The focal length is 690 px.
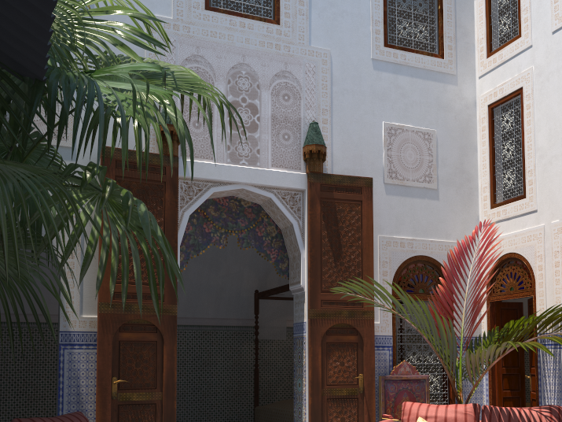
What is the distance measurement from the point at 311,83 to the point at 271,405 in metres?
3.51

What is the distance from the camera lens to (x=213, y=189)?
552 centimetres

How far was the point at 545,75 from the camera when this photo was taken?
5822 millimetres

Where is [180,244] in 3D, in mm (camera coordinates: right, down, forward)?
(-770, 260, 5333)

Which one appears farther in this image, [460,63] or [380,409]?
[460,63]

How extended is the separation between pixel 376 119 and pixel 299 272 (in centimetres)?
156

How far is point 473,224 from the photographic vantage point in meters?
6.38

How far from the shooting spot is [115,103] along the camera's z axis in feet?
12.8

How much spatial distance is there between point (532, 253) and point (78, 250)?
11.9 feet

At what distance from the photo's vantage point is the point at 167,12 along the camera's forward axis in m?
5.68

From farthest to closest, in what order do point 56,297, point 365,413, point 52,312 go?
point 52,312 > point 365,413 > point 56,297

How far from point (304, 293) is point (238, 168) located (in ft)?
3.71

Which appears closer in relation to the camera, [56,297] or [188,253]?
[56,297]

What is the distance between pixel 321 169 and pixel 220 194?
0.86 m

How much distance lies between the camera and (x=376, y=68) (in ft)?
20.7

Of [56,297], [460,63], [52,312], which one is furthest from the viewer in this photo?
[52,312]

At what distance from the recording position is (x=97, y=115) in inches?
151

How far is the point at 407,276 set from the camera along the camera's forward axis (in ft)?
19.8

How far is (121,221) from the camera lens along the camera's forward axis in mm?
4194

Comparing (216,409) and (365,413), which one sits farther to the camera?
(216,409)

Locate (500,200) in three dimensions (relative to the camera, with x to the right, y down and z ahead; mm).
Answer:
(2019, -97, 6341)

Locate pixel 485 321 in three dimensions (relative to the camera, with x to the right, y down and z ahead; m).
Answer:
(1.87, 1.00, 6.15)

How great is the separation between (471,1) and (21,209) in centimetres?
458
